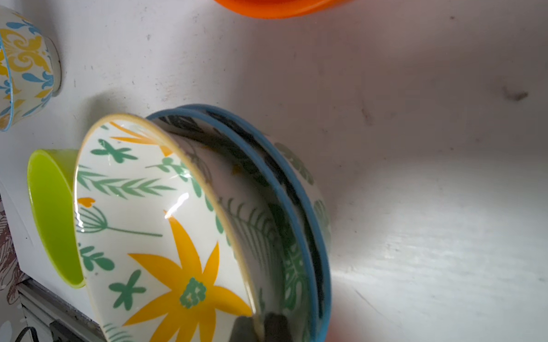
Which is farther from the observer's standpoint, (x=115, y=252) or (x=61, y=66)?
(x=61, y=66)

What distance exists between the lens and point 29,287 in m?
0.631

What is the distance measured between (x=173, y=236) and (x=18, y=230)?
56.5 centimetres

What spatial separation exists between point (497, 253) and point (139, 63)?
0.241 metres

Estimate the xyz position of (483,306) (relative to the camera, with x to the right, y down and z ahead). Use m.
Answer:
(0.086, 0.052, 0.135)

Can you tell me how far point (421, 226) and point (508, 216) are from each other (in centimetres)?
3.1

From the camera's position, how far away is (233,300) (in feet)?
0.498

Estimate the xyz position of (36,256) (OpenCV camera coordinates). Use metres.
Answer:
(-0.406, 0.135, 0.512)

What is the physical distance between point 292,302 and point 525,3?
0.118 metres

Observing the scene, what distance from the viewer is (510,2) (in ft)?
0.348

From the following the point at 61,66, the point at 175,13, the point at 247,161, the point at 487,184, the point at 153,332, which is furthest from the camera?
the point at 61,66

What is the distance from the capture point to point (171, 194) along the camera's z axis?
16.4 centimetres

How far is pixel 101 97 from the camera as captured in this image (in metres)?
0.273

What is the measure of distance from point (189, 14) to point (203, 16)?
13 millimetres

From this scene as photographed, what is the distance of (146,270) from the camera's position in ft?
0.527

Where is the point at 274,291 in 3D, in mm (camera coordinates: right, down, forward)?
(0, 32, 92)

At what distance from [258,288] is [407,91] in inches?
3.80

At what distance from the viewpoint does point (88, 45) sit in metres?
0.266

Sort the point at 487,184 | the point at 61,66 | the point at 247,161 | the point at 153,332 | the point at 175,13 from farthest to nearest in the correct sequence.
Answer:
the point at 61,66 → the point at 175,13 → the point at 153,332 → the point at 487,184 → the point at 247,161

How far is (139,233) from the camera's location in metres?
0.162

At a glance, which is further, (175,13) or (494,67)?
(175,13)

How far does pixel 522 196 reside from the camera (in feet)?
0.389

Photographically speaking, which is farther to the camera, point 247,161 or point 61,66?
point 61,66
